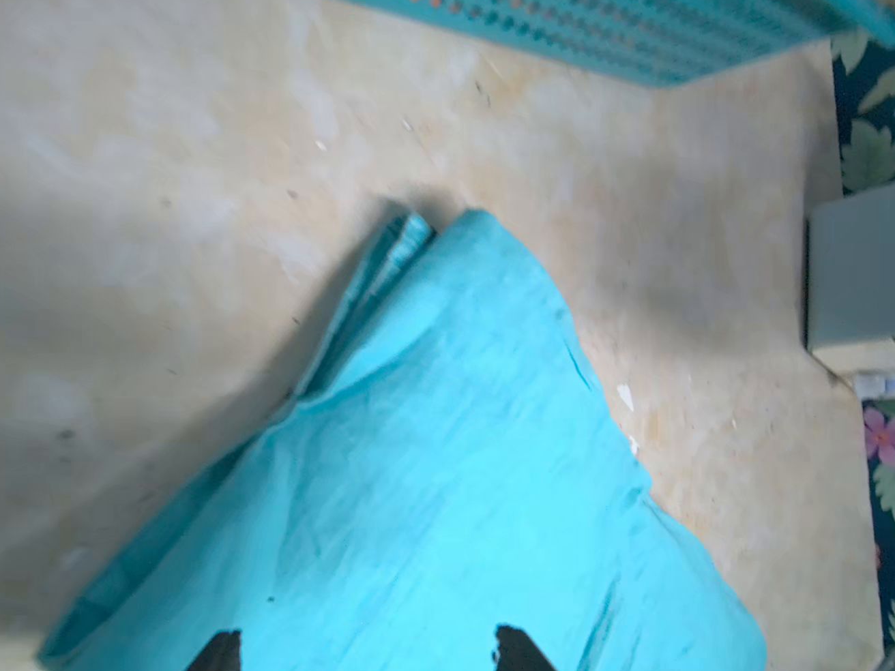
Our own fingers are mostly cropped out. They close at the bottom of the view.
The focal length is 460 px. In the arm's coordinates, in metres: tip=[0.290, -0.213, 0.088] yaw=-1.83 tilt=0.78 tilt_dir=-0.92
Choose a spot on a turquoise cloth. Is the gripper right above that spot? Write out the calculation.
Turquoise cloth: at (417, 476)
Spot straight below the gripper: (302, 590)
Offset right in the image ≈ 0.037 m
Offset up in the image ≈ 0.031 m
Image right, in the arm's axes = (cos(yaw), sin(yaw)) = (cos(-1.83), sin(-1.83)) = (-0.256, -0.967)
Image up, in the arm's axes = (-sin(yaw), cos(yaw)) = (0.967, -0.256)
Move = offset right × image right + offset up × image up = 0.037 × (-0.256, -0.967) + 0.031 × (0.967, -0.256) = (0.021, -0.044) m
Target = tip + move = (0.290, -0.213) + (0.021, -0.044) = (0.311, -0.257) m
Distance to move = √(0.021² + (-0.044)²) = 0.049 m
Lined up (within 0.02 m)? 0.049 ≥ 0.02, so no
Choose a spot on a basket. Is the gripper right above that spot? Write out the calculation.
Basket: at (629, 24)
Spot straight below the gripper: (302, 590)
Offset right in the image ≈ 0.150 m
Offset up in the image ≈ 0.227 m
Image right, in the arm's axes = (cos(yaw), sin(yaw)) = (cos(-1.83), sin(-1.83)) = (-0.256, -0.967)
Image up, in the arm's axes = (-sin(yaw), cos(yaw)) = (0.967, -0.256)
Move = offset right × image right + offset up × image up = 0.150 × (-0.256, -0.967) + 0.227 × (0.967, -0.256) = (0.181, -0.203) m
Target = tip + move = (0.290, -0.213) + (0.181, -0.203) = (0.471, -0.416) m
Distance to move = √(0.181² + (-0.203)²) = 0.272 m
Lined up (within 0.02 m)? 0.272 ≥ 0.02, so no
